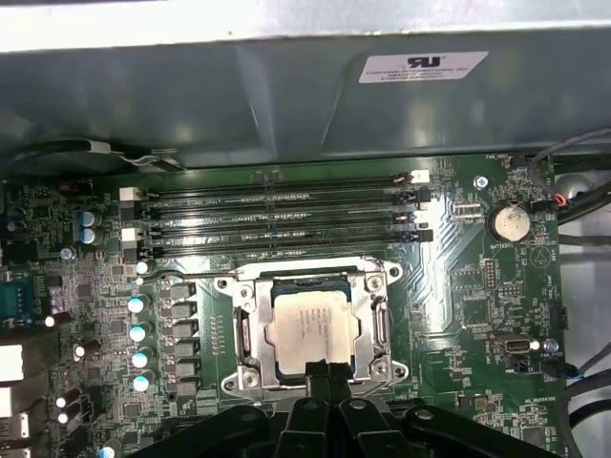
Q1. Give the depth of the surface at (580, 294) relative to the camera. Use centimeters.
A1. 23.0

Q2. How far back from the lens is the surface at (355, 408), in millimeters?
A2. 112

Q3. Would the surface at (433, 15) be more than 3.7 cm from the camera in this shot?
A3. yes

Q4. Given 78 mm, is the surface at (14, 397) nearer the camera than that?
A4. no

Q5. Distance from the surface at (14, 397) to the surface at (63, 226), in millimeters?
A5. 87

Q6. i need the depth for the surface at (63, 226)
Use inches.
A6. 8.1

